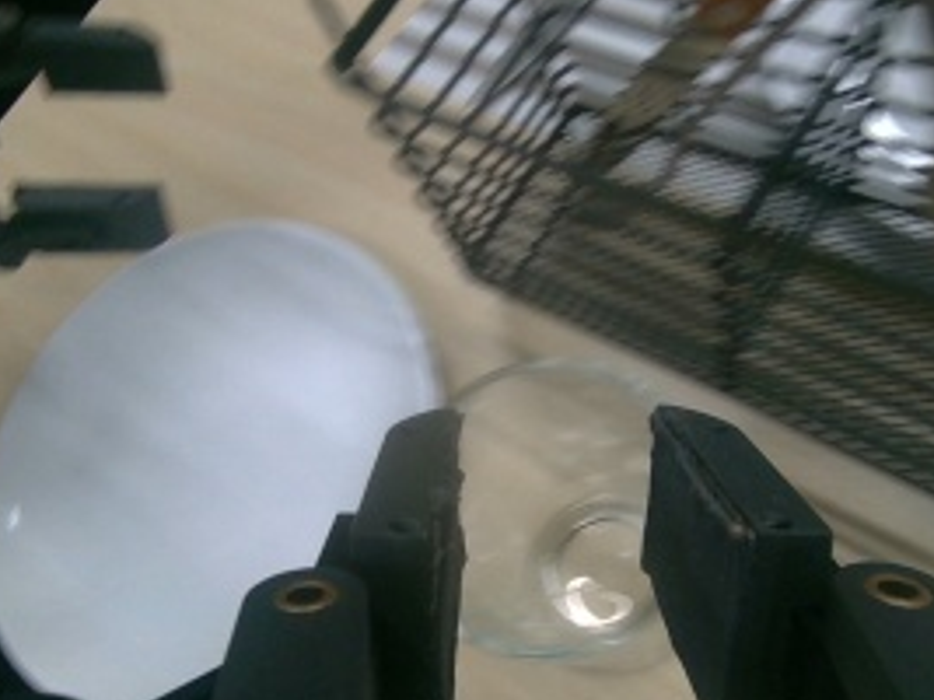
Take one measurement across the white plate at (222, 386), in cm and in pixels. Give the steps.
True span: about 20.3 cm
Opposite edges: (0, 638), (367, 257)
Span in the image = sqrt((367 - 0)^2 + (638 - 257)^2) = 529 px
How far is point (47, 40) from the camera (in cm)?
24.6
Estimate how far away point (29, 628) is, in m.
0.290
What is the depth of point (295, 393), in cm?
31.3
